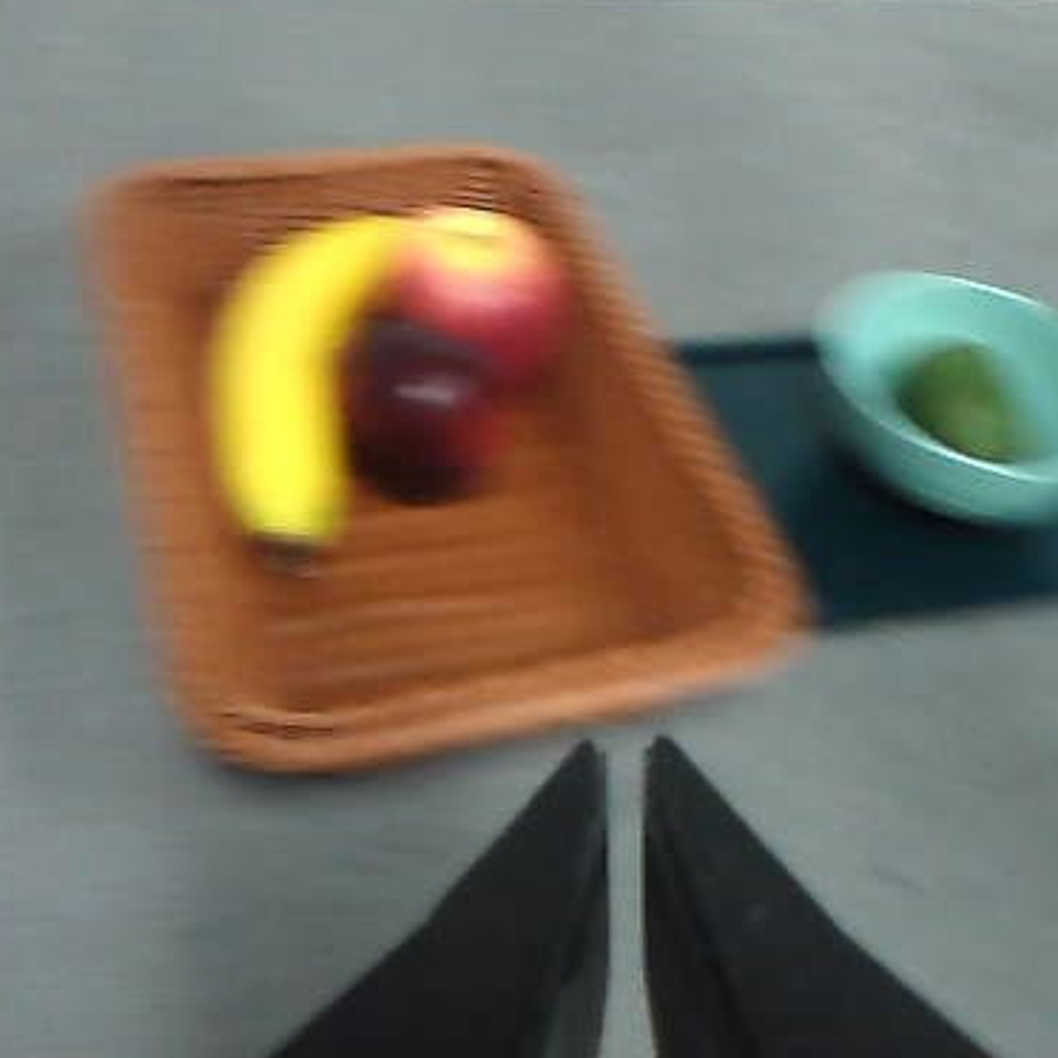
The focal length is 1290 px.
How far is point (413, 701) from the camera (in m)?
0.366
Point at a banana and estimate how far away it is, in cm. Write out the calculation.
Pixel: (300, 297)
Endpoints: (210, 361), (338, 388)
Apparent size = √((338 - 210)² + (388 - 361)²) = 131 px
True size ≈ 4.9 cm
Depth = focal length · true size / apparent size = 1290 · 4.9 / 131 = 48.3 cm
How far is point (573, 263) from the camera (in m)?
0.533
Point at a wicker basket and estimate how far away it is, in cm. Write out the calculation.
Pixel: (615, 573)
Endpoints: (132, 490), (687, 379)
Apparent size = √((687 - 132)² + (490 - 379)²) = 566 px
True size ≈ 19.9 cm
Depth = focal length · true size / apparent size = 1290 · 19.9 / 566 = 45.4 cm
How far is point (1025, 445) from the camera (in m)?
0.535
